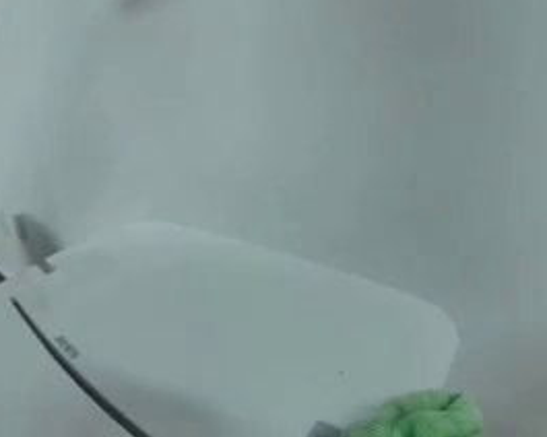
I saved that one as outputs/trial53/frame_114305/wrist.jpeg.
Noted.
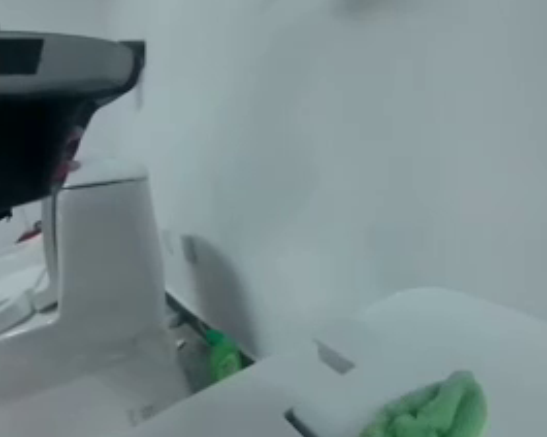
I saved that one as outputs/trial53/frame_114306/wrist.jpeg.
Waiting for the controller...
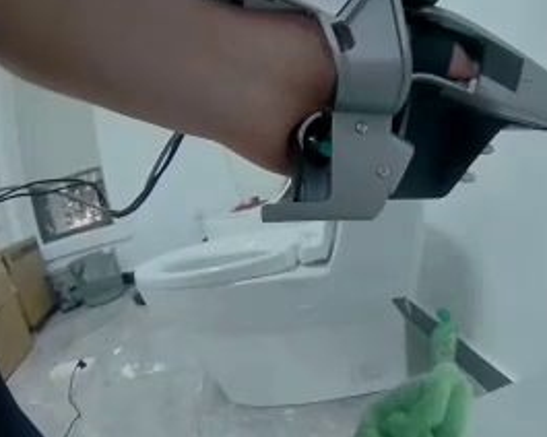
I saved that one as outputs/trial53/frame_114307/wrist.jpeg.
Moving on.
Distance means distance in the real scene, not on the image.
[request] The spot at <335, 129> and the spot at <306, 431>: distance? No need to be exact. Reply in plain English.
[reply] The spot at <306, 431> lies at a distance from the spot at <335, 129> of about 82 centimetres.
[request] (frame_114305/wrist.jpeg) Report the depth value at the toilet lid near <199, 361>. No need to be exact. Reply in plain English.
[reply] From the lens, the toilet lid near <199, 361> is about 17 centimetres away.
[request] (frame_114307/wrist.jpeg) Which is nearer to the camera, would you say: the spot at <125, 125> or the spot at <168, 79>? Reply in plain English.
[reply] Checking the spot at <125, 125> against the spot at <168, 79>, the one with less depth is the spot at <168, 79>.
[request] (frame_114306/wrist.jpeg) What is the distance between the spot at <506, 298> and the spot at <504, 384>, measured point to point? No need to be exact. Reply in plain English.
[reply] The segment joining the spot at <506, 298> and the spot at <504, 384> has a length of 19 centimetres.
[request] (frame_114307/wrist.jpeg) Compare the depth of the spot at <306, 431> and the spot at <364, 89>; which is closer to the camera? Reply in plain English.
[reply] Looking at the spot at <306, 431> and the spot at <364, 89>, the camera sits closer to the spot at <364, 89>.
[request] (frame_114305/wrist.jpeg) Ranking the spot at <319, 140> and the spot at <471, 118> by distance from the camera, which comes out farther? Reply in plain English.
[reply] Of the spot at <319, 140> and the spot at <471, 118>, the camera is farther from the spot at <319, 140>.
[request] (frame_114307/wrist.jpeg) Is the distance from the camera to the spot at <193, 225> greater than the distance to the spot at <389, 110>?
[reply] Yes.
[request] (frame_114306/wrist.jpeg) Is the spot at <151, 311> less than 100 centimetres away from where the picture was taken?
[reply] Yes.
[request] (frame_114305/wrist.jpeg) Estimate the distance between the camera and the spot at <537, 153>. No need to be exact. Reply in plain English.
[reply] As far as I can tell, the spot at <537, 153> is 23 centimetres from the camera.
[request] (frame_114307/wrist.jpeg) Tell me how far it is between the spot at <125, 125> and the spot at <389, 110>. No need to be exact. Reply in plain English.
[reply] A string stretched from the spot at <125, 125> to the spot at <389, 110> would measure 285 centimetres.
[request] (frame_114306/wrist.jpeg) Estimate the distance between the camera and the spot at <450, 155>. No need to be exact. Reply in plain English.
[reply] The spot at <450, 155> has a depth from the camera of 33 centimetres.
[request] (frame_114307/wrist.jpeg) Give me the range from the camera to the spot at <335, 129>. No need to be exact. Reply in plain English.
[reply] The spot at <335, 129> has a depth from the camera of 15 centimetres.
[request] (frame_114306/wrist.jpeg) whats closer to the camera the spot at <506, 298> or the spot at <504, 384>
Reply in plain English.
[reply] Of the spot at <506, 298> and the spot at <504, 384>, the shallower in depth is the spot at <504, 384>.
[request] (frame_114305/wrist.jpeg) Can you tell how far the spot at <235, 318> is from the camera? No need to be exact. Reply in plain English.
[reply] Relative to the camera, the spot at <235, 318> sits at a depth of 21 centimetres.
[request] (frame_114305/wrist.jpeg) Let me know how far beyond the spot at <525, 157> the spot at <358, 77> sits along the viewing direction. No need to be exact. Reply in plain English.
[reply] The range offset of the spot at <358, 77> beyond the spot at <525, 157> is 9 centimetres.
